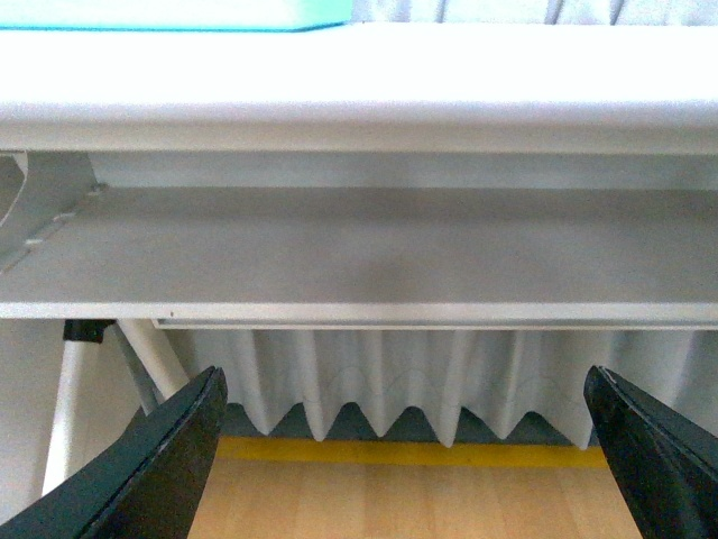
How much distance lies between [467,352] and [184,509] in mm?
754

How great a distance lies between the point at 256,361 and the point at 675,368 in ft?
2.326

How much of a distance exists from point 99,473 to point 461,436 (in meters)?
0.922

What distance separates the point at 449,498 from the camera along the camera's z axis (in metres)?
0.806

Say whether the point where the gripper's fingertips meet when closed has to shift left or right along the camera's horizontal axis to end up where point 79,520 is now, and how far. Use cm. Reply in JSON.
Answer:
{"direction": "left", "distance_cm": 4.6}

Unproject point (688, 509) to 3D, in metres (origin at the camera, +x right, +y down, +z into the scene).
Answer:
(0.054, 0.038, 0.072)

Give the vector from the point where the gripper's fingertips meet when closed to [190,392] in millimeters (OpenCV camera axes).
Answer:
(-42, 2, -14)

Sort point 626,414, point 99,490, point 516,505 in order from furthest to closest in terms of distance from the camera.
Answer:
point 516,505, point 626,414, point 99,490

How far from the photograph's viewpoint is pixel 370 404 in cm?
85.9

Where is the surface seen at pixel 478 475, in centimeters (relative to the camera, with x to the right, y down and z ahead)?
(22.6, 37.7, 84.1)

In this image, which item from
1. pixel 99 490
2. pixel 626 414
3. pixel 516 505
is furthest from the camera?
pixel 516 505

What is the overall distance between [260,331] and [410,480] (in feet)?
1.288

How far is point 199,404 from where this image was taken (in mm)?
85

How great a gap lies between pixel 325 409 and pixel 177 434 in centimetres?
80.5

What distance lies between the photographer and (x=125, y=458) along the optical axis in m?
0.070

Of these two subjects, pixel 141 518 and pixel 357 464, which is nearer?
pixel 141 518

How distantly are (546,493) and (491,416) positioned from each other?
0.161 meters

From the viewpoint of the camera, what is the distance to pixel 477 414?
2.980 ft

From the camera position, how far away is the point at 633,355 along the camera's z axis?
0.766 metres

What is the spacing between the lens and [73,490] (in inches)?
2.55

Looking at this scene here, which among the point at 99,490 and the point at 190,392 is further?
the point at 190,392

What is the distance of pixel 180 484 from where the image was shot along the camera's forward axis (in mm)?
80

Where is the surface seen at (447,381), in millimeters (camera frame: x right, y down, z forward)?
(163, 194, 824)

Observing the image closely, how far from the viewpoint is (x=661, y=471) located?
0.253 feet

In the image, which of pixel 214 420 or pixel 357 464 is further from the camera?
pixel 357 464

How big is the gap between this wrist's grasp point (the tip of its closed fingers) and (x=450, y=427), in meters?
0.836

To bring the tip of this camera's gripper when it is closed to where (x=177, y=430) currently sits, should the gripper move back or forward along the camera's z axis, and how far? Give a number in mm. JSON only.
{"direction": "back", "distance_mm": 24}
